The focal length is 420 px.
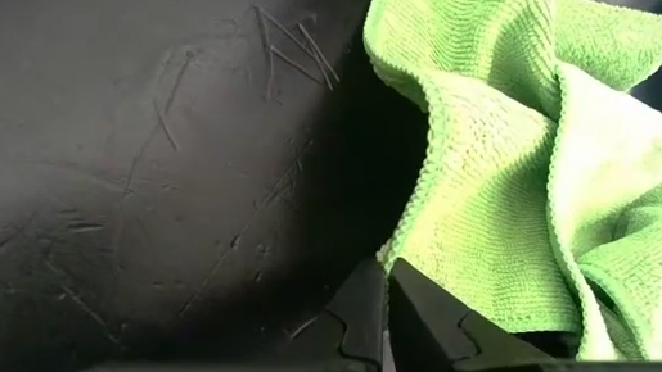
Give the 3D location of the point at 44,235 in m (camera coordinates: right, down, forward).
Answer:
(-0.056, 0.010, 0.083)

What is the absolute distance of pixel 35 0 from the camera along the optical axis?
0.09 meters

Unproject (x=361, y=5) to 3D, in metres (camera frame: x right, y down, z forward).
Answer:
(0.010, -0.060, 0.141)

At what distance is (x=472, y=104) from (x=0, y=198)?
0.386ft

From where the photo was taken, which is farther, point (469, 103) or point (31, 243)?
point (469, 103)

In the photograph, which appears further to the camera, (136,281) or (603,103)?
(603,103)

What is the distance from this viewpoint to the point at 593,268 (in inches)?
5.88

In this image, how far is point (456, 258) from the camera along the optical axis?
0.13 metres

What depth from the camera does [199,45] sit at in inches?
4.22

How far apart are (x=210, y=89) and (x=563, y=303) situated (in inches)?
5.13

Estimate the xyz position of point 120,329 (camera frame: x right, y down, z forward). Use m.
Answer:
(-0.044, 0.030, 0.087)

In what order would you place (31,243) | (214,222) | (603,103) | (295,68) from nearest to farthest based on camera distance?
(31,243) → (214,222) → (295,68) → (603,103)

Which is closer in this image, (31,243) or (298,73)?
(31,243)

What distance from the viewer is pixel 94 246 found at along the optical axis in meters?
0.09

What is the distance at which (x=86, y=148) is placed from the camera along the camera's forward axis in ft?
0.29

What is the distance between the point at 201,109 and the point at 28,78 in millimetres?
34

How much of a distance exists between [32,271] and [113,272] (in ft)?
0.05

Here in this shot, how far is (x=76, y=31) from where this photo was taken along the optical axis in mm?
92

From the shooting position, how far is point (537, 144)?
0.450ft

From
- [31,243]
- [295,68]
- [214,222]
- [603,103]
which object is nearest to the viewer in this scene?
[31,243]

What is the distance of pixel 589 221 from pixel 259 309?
139mm

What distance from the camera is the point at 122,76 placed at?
96 millimetres

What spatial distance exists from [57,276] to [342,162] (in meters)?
0.08
